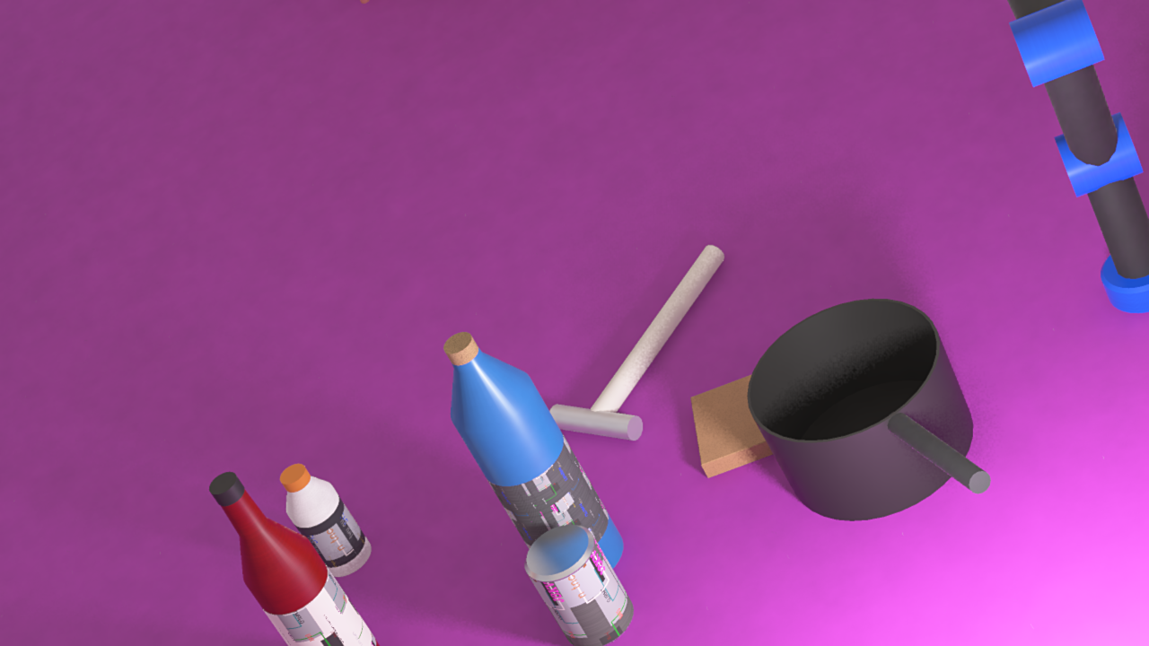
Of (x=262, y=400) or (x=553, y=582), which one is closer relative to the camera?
(x=553, y=582)

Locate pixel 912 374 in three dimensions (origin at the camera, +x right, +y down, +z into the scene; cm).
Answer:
(34.6, 5.3, 279.2)

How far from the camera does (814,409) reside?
280.9cm

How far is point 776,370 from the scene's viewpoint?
9.058ft

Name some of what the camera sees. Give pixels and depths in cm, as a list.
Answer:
- box (727,428): 283.6 cm
- can (579,586): 264.5 cm

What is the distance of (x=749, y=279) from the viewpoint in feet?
9.98

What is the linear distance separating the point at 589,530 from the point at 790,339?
29.1 centimetres

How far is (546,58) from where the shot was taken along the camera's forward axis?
11.698 feet

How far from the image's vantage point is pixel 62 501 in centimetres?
326.8

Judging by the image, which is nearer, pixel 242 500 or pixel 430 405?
pixel 242 500

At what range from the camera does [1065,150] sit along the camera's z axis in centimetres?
263.9

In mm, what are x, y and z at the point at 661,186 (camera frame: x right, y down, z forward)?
(103, -163, 3245)

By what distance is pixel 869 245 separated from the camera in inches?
118.08

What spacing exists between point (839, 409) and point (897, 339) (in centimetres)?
10.2

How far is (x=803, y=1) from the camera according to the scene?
341.6cm

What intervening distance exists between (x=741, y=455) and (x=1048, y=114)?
56.5cm

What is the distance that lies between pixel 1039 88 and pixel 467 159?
2.510ft

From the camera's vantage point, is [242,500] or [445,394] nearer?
[242,500]
